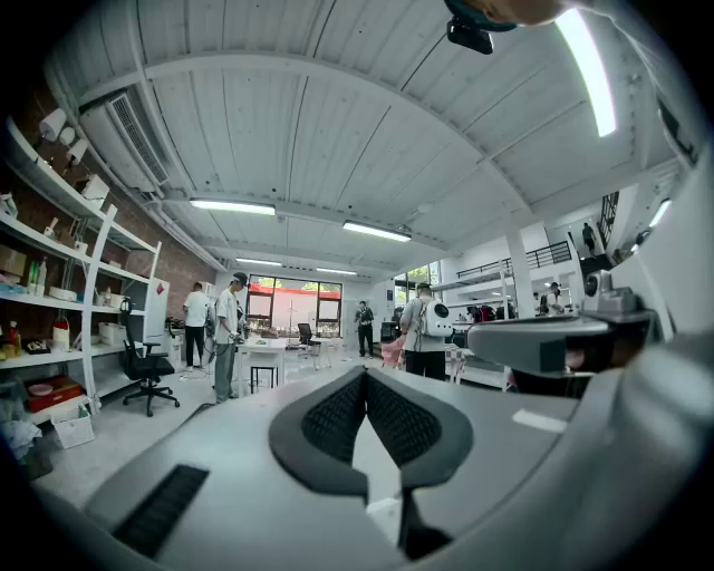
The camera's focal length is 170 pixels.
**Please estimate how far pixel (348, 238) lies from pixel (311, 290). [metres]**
approximately 2.80 m

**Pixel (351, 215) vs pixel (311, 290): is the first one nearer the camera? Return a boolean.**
true

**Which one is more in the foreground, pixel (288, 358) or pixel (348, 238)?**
pixel (348, 238)

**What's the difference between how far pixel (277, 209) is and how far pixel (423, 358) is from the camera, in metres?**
approximately 0.51 m

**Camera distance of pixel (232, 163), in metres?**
approximately 1.54 m

